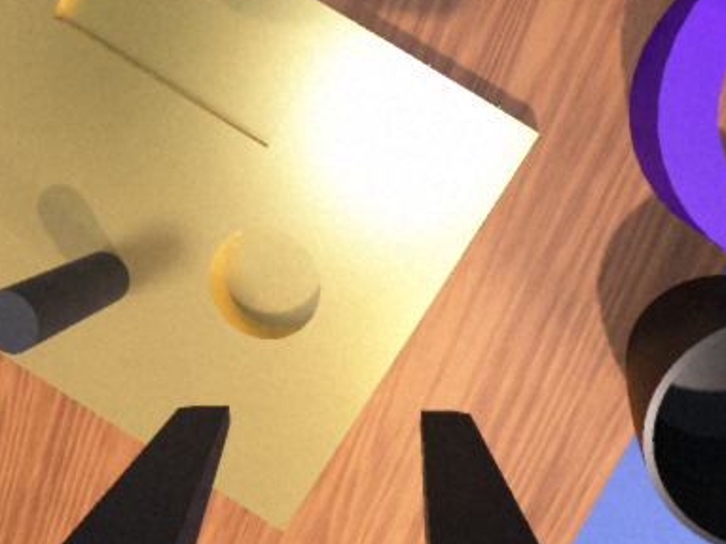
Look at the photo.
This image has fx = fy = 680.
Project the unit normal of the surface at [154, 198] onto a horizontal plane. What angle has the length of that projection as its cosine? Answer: 90 degrees
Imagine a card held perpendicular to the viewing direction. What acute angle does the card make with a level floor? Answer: 18 degrees
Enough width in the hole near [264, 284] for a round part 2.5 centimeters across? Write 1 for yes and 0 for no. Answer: 1
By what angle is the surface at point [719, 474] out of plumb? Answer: 7 degrees
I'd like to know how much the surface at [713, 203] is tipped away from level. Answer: 0 degrees
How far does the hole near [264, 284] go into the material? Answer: 1.5 centimeters
